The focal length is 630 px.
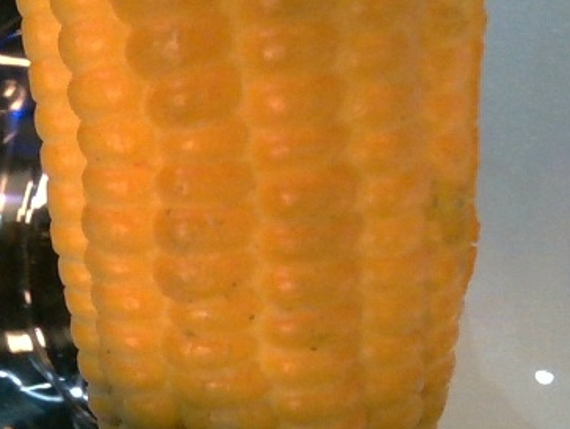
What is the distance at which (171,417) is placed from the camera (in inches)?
2.41

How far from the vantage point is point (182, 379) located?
6.0 cm

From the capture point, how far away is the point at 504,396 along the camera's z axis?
0.907 ft

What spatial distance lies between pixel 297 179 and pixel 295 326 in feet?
0.045

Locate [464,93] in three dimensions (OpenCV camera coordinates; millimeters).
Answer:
(17, -12, 65)

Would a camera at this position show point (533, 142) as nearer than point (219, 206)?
No

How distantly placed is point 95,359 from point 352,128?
3.6 cm

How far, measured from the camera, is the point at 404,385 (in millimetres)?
64

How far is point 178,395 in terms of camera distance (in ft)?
0.198

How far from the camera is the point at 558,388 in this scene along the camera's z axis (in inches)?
10.55

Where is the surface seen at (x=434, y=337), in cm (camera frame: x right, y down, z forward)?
(1.5, 1.3, 6.7)

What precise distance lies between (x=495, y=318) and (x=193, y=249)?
24.7 cm

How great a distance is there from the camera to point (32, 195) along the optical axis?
0.317 m

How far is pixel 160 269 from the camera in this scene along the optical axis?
0.059 m

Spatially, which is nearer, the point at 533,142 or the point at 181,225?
the point at 181,225

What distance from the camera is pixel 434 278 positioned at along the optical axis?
2.59 inches

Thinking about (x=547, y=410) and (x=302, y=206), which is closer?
(x=302, y=206)

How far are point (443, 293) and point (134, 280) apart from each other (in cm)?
3.2

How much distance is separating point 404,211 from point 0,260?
0.302 metres

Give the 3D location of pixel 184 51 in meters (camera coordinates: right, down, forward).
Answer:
(-0.009, -0.015, 0.056)

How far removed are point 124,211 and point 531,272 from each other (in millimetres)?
247
